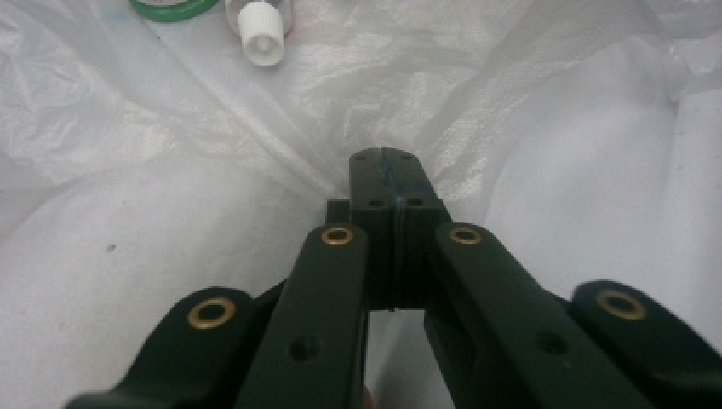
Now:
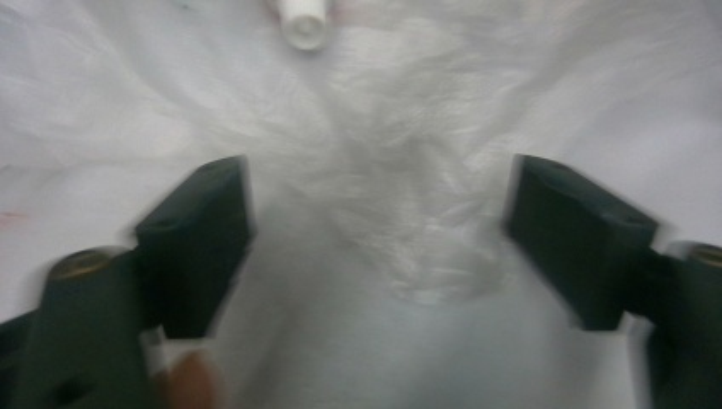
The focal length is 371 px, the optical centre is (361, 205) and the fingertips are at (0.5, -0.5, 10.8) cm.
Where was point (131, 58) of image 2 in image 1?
[112, 81]
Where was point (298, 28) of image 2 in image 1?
[257, 47]
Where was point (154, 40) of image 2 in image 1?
[132, 62]
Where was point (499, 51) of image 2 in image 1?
[443, 59]
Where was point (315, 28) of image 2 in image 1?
[273, 46]
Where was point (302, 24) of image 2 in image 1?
[260, 44]
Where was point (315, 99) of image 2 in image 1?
[278, 110]
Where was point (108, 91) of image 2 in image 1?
[92, 112]
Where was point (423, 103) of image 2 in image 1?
[374, 107]
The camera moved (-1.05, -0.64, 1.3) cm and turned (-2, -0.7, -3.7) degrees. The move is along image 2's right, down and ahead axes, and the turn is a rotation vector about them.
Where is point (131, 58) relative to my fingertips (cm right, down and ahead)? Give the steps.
In image 1: (112, 81)
Lens distortion: small
Without the rotation = (112, 81) rotated by (2, 0.7, 3.7) degrees = (124, 52)
Disparity in x = 124 - 131 = -7 px, too small to triangulate
Depth by eye: about 12.3 cm
Right of the camera = (x - centre x) * depth / focal length = (131 - 361) * 12.3 / 371 = -7.6 cm
Down from the camera = (y - centre y) * depth / focal length = (58 - 205) * 12.3 / 371 = -4.9 cm
Offset = (right, down, depth) - fingertips = (-7.6, -4.9, 12.3) - (0.5, -0.5, 10.8) = (-8.1, -4.4, 1.5) cm
Between the fingers? no
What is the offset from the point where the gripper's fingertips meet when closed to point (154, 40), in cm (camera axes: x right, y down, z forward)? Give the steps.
In image 1: (132, 62)
Lens distortion: small
Without the rotation = (132, 62) rotated by (2, 0.7, 3.7) degrees = (145, 33)
Disparity in x = 145 - 154 = -9 px, too small to triangulate
Depth by eye: about 12.5 cm
Right of the camera = (x - centre x) * depth / focal length = (154 - 361) * 12.5 / 371 = -7.0 cm
Down from the camera = (y - centre y) * depth / focal length = (40 - 205) * 12.5 / 371 = -5.6 cm
Offset = (right, down, depth) - fingertips = (-7.0, -5.6, 12.5) - (0.5, -0.5, 10.8) = (-7.5, -5.1, 1.7) cm
Between the fingers? no
